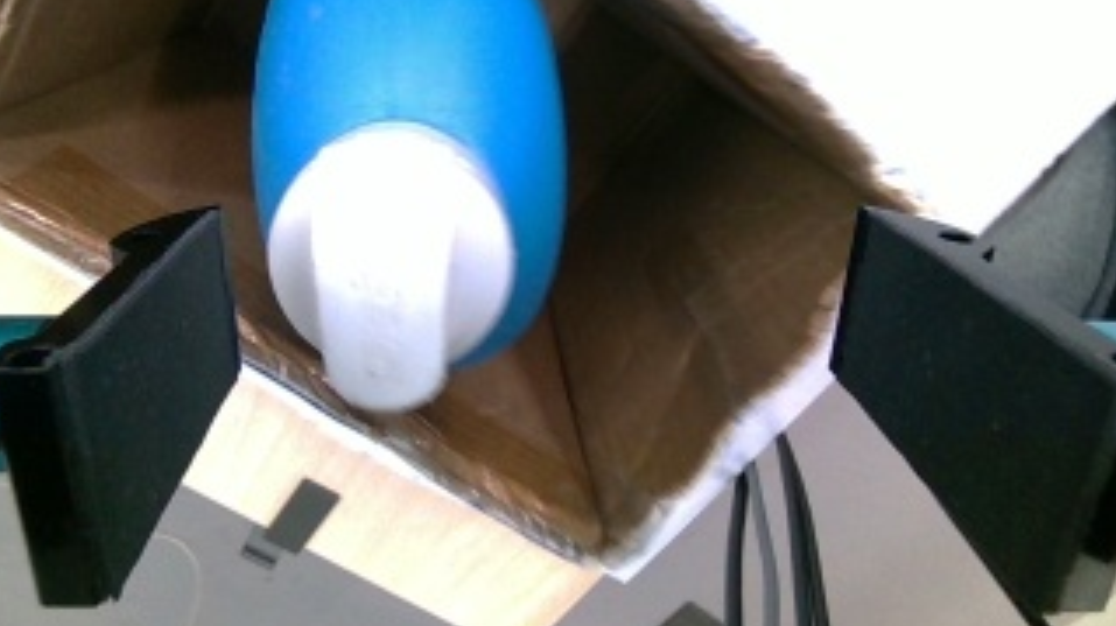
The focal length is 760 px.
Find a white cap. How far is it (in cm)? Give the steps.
Location: (386, 274)
Edge pixels: (325, 147), (459, 360)
Size in pixels = sqrt((459 - 325)^2 + (360 - 147)^2) = 252 px
Physical size ≈ 3.4 cm
Depth = focal length * physical size / size in pixels = 760 * 3.4 / 252 = 10.3 cm
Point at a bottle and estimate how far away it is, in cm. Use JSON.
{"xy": [414, 89], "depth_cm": 10.9}
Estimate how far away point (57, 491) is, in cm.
6.6
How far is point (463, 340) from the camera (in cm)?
10.5
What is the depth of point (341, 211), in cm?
9.4
